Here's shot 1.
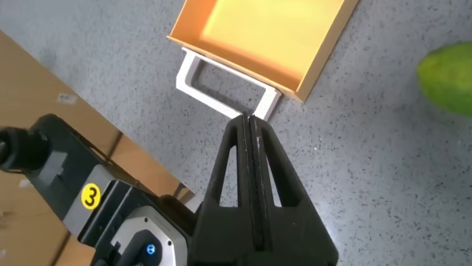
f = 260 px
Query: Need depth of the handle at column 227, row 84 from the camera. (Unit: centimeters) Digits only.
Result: 38
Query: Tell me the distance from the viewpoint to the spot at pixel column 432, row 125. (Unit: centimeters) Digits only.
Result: 28
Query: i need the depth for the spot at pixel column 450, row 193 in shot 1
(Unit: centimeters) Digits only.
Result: 27
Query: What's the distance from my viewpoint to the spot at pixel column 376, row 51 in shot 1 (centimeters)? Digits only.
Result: 31
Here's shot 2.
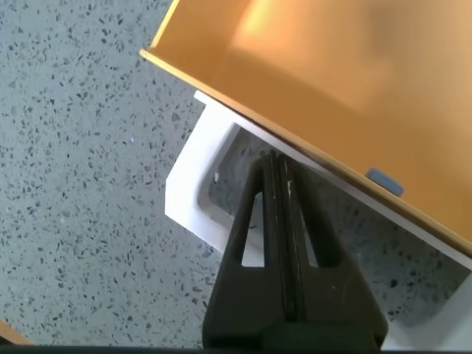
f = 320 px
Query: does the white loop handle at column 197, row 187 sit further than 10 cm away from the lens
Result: yes
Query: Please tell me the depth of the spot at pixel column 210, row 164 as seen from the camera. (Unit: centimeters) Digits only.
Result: 15
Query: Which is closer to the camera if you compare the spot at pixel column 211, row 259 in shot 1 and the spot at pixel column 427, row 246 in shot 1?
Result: spot at pixel column 211, row 259 in shot 1
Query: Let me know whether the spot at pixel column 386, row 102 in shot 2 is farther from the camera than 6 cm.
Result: yes
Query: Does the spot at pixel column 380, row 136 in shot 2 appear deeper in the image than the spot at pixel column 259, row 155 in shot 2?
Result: no
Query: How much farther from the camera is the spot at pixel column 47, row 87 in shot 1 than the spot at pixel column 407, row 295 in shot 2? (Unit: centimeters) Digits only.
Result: 86
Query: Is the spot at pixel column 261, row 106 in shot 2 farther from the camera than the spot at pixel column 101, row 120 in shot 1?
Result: no
